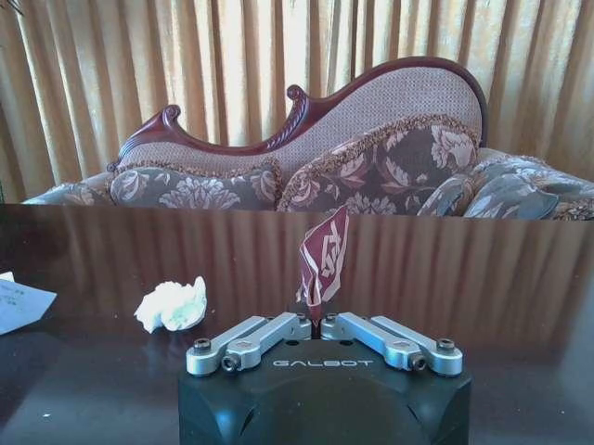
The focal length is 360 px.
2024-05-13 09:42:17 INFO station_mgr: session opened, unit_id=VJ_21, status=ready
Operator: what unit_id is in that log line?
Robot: VJ_21
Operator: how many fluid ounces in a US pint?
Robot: 16 US fl oz
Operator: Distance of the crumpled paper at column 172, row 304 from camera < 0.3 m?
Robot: Yes.
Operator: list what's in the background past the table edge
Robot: sofa, patterned cushions, curtains
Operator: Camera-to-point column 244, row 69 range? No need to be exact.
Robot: Point column 244, row 69 lies at roughly 2.0 m from the camera.
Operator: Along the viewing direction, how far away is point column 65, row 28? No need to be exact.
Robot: The distance from the camera to point column 65, row 28 is 2.0 m.
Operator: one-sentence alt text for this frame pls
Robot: A robot gripper holds a small wrapper upright above a dark, shiny table with scraps lying on it.
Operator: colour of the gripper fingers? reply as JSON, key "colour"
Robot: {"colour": "silver"}
